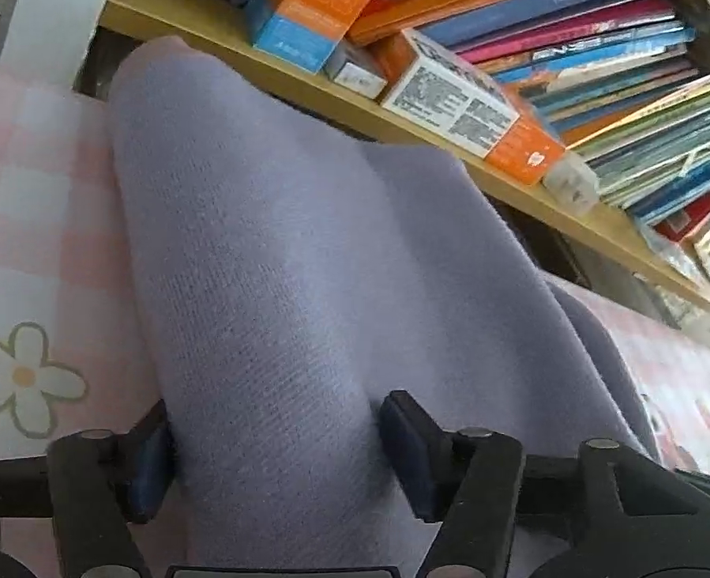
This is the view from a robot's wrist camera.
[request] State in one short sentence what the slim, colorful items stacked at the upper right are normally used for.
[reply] They are normally used for reading.
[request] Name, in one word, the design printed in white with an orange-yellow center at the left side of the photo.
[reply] Flower
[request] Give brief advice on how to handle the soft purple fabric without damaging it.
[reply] Grip gently and avoid snagging.
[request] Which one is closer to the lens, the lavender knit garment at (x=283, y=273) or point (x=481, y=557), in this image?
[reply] point (x=481, y=557)
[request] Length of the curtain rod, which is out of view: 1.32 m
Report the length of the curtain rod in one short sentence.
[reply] The curtain rod is 1.32 m long.
